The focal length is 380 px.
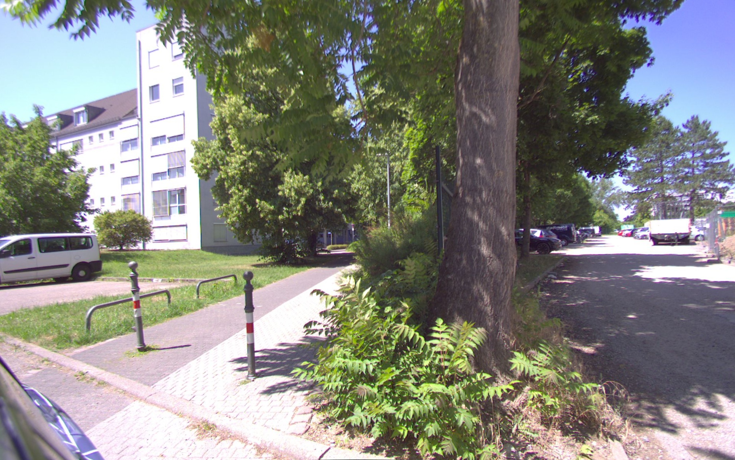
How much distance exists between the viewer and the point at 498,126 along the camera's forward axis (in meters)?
2.82

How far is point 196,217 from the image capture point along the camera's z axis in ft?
104

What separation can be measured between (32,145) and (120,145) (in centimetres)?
1696

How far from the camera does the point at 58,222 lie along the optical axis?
20.7m

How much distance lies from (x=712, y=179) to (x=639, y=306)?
58796 mm

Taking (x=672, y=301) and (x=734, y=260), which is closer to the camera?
(x=672, y=301)

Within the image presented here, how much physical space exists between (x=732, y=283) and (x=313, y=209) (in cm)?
1478

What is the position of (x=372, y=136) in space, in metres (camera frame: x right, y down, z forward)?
(0.11, -0.91, 3.87)

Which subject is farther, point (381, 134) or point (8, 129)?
point (8, 129)

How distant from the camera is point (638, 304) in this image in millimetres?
7097

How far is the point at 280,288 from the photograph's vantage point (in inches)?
414

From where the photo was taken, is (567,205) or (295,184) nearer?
(295,184)

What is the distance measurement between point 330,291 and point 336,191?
9524mm

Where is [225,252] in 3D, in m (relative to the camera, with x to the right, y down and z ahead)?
(-11.94, 1.98, 33.48)

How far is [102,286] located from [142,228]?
18071mm

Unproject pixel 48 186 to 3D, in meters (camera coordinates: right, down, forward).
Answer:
(-17.81, -2.33, 21.74)

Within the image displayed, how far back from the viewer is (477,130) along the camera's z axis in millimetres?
2878

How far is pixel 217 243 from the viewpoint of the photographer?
32.9m

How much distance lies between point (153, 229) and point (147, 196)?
9.90ft

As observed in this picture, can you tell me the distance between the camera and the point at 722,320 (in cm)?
574

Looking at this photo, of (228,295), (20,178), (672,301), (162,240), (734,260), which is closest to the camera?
(672,301)

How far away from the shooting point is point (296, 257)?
20093 millimetres

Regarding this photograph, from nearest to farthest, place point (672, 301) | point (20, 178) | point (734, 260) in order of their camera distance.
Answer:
point (672, 301), point (734, 260), point (20, 178)
